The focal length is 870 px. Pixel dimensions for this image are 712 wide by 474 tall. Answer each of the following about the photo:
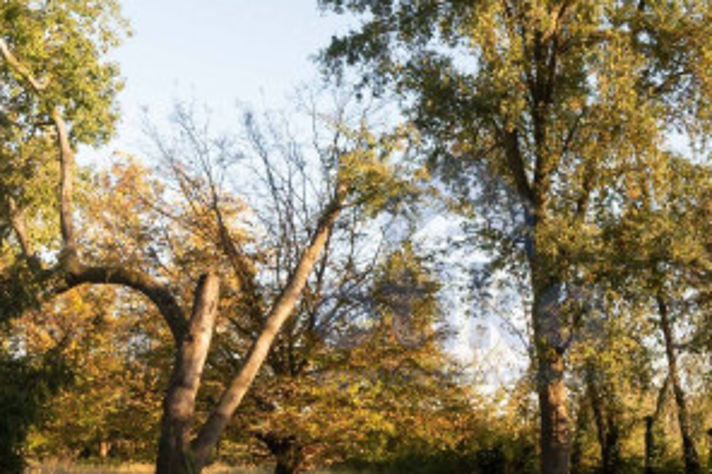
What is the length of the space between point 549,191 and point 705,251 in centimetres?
435

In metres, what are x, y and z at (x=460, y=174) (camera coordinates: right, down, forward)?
(2.56, -1.50, 20.78)

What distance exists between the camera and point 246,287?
73.4 feet

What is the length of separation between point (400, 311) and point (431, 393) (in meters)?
2.24

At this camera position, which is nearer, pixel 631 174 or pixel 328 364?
pixel 631 174

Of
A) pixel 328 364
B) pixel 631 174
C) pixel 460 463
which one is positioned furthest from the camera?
pixel 460 463

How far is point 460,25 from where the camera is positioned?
19490 millimetres

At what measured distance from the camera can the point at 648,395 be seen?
24241mm

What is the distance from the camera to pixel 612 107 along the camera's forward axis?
58.5ft

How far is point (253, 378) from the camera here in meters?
20.3

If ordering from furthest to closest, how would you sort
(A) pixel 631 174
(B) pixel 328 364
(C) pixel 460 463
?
(C) pixel 460 463 > (B) pixel 328 364 > (A) pixel 631 174

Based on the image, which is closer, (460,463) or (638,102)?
(638,102)

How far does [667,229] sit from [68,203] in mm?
12019

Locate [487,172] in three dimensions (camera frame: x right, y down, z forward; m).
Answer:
(3.17, -1.55, 20.56)

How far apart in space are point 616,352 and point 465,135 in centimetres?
594

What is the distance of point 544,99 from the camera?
19.6m

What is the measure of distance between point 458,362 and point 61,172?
10649mm

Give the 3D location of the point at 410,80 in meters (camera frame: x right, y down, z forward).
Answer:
(1.26, -3.47, 19.50)

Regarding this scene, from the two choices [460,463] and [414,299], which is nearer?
[414,299]

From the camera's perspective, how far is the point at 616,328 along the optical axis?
17337mm

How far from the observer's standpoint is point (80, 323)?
25.6 m

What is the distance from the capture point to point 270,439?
22.2 metres

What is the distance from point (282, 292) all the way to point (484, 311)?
4768 millimetres
